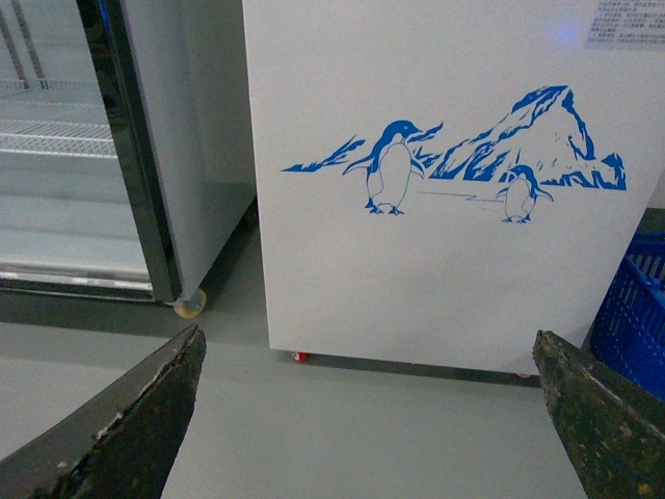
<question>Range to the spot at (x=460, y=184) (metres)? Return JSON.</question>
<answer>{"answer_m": 0.528}</answer>
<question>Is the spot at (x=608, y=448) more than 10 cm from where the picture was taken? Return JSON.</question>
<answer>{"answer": false}</answer>
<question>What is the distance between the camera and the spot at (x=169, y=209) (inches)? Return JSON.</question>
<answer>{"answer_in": 25.4}</answer>
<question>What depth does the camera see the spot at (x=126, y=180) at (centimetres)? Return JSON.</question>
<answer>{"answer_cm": 60.5}</answer>
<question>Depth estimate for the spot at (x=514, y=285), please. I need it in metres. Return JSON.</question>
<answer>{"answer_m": 0.592}</answer>
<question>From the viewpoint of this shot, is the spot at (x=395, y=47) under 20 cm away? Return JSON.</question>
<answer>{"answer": false}</answer>
